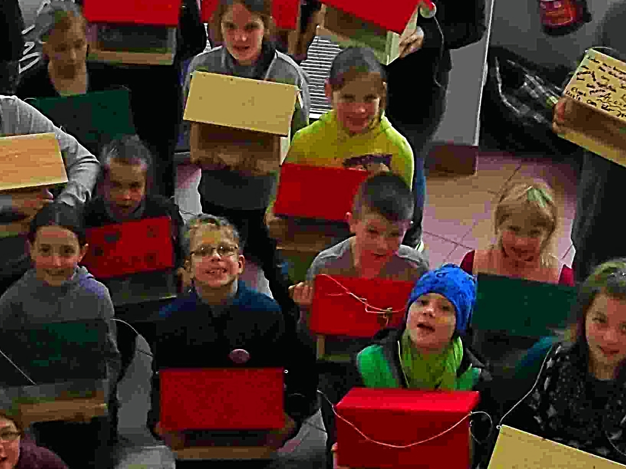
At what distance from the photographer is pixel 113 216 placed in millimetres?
3269

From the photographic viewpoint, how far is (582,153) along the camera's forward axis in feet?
13.5

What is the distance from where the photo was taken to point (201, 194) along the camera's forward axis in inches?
148

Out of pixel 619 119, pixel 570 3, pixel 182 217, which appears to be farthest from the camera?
pixel 570 3

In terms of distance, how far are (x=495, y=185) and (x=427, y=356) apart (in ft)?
8.61

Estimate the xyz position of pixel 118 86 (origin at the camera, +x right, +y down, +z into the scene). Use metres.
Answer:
(-0.66, -0.50, 3.87)

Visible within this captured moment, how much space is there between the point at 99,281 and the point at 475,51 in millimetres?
2439

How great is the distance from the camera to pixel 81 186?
3.28 metres

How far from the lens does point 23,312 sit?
9.95 ft

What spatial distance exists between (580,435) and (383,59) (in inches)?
56.0

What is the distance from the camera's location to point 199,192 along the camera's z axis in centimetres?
383

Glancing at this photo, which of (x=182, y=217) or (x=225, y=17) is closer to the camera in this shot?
(x=225, y=17)

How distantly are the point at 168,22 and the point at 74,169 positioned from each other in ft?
2.15

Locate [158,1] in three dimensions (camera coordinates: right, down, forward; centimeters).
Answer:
(-50, -75, 370)

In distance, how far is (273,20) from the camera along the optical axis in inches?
147

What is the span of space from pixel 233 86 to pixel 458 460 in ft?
4.30

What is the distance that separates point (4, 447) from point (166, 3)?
5.45 feet

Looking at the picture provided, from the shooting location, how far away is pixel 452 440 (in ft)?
8.60

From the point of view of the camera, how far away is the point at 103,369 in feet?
9.59

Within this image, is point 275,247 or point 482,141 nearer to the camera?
point 275,247

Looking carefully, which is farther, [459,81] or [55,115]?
[459,81]

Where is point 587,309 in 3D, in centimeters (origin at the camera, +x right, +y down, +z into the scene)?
(61, 17, 266)

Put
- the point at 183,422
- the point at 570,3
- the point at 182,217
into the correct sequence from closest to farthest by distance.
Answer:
the point at 183,422 → the point at 182,217 → the point at 570,3
